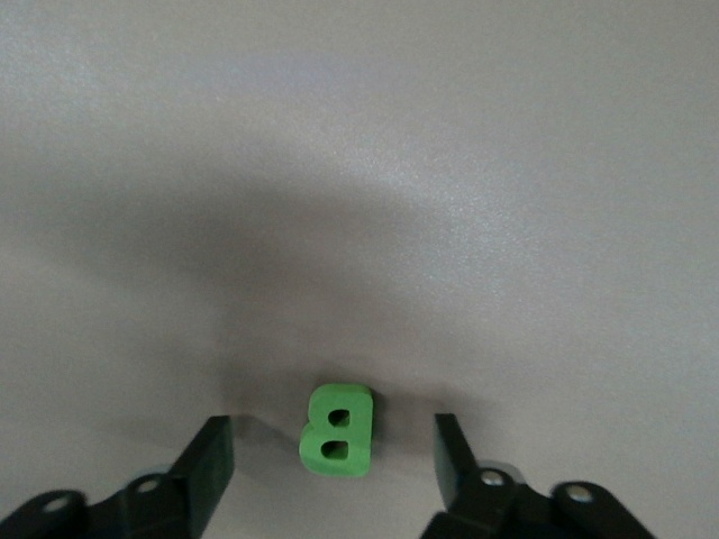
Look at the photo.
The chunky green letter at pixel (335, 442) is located 0.010 m from the end effector's fingertips.
